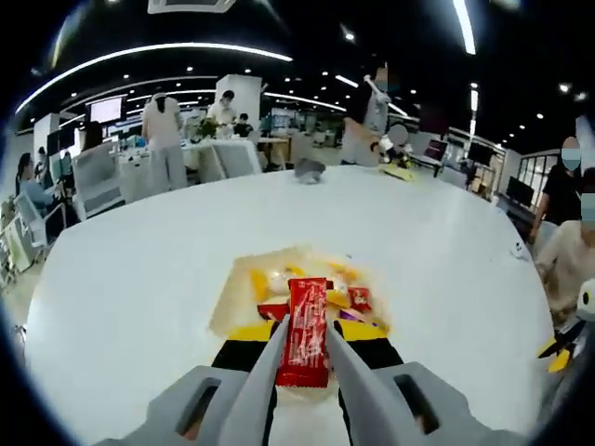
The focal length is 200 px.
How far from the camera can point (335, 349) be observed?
8.4 centimetres

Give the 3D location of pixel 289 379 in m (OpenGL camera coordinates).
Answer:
(-0.008, -0.094, -0.097)

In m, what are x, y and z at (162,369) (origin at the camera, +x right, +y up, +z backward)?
(-0.151, -0.150, -0.130)

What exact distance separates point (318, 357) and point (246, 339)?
53mm

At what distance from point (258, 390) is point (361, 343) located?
5.0cm

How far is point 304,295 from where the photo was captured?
136mm

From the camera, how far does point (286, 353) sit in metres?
0.108

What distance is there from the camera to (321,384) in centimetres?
9.5

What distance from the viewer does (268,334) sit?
0.085 metres

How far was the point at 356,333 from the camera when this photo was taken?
84mm

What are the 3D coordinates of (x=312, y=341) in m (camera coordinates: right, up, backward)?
(0.007, -0.072, -0.112)

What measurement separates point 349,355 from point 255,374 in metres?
0.038

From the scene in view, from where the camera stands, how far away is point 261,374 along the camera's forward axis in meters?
0.053

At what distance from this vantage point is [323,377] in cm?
9.7

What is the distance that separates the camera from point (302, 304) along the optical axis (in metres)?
0.132

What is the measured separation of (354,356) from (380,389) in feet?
0.078

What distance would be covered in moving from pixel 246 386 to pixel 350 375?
3.9 cm
